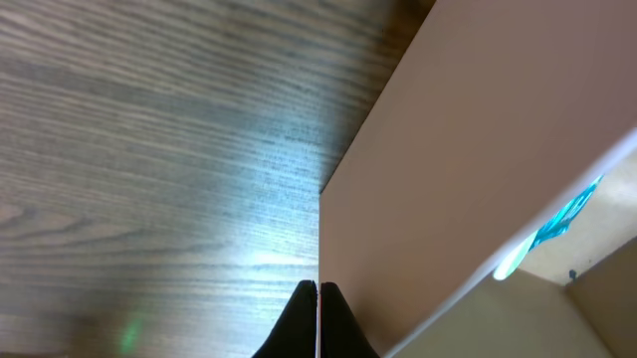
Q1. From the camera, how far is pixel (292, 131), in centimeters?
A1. 15.8 cm

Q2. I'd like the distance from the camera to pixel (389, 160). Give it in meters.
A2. 0.115 m

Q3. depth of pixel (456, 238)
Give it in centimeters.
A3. 7.4 cm

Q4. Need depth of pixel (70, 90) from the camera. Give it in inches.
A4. 5.8 in

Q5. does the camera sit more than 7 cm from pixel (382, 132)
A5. Yes

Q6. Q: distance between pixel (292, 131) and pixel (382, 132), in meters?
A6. 0.048 m

